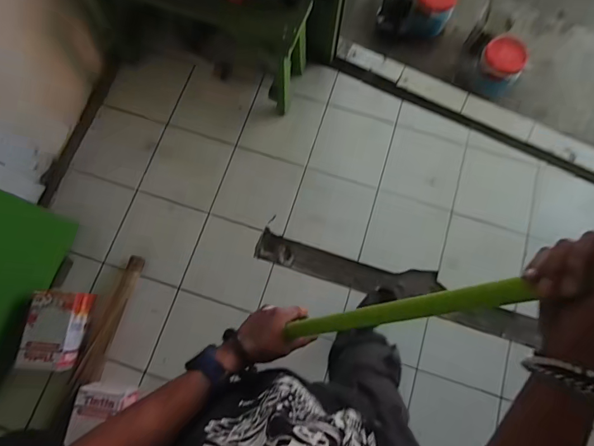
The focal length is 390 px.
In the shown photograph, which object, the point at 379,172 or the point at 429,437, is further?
the point at 379,172

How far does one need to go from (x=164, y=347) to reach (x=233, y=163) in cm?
71.5

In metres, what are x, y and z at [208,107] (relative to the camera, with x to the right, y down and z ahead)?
(-0.364, -0.475, 1.573)

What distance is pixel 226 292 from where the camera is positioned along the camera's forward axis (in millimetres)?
1377

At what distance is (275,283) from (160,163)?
26.04 inches

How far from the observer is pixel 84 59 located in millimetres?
1594

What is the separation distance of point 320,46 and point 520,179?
38.33 inches

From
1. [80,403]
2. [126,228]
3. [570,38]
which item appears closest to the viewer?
[80,403]

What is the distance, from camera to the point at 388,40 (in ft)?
5.967

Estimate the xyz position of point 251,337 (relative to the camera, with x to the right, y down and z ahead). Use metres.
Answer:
(-0.063, 0.159, 0.540)

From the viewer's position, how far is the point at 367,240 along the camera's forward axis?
1460mm

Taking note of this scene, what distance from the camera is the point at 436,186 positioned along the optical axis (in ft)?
4.836

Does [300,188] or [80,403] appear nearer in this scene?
[80,403]

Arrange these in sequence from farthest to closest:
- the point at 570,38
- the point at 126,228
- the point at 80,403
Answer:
1. the point at 570,38
2. the point at 126,228
3. the point at 80,403

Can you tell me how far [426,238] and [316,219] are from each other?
41.1 cm

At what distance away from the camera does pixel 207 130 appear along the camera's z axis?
5.092ft

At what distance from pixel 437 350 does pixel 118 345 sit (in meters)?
1.101

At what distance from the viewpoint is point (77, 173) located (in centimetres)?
153.9

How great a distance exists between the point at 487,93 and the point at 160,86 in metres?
1.413

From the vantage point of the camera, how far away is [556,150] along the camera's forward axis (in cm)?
158.0

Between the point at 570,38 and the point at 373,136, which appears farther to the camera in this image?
the point at 570,38

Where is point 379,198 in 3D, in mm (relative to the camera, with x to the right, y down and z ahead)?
(317, -95, 1470)

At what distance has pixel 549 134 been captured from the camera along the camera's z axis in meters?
1.571
